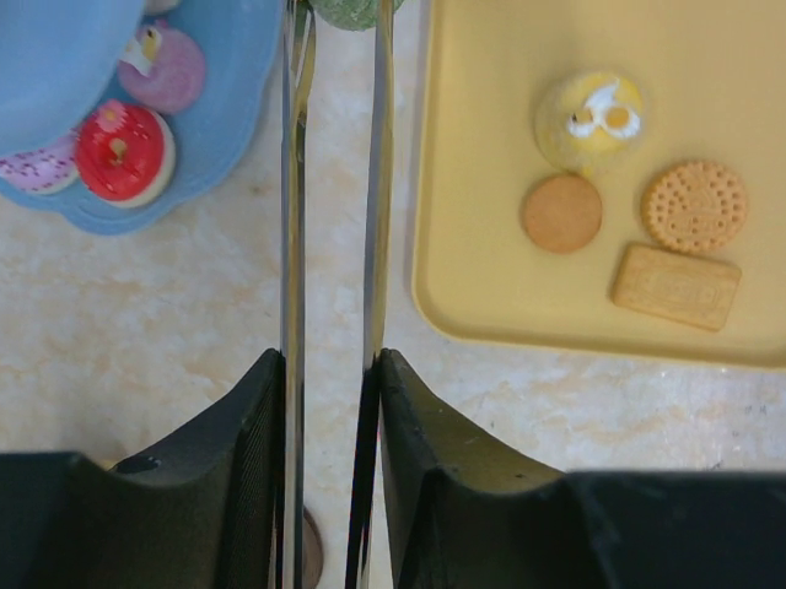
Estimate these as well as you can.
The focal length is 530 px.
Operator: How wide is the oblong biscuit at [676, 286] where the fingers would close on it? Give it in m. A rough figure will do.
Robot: 0.04 m.
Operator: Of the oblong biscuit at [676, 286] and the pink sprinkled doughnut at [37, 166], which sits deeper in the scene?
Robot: The pink sprinkled doughnut.
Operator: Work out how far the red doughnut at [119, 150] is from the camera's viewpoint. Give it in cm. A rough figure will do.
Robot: 34 cm.
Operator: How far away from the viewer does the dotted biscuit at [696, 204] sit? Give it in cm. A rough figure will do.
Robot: 28 cm.
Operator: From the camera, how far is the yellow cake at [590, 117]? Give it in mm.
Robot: 266 mm.
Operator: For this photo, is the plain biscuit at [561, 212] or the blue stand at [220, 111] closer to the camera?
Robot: The plain biscuit.
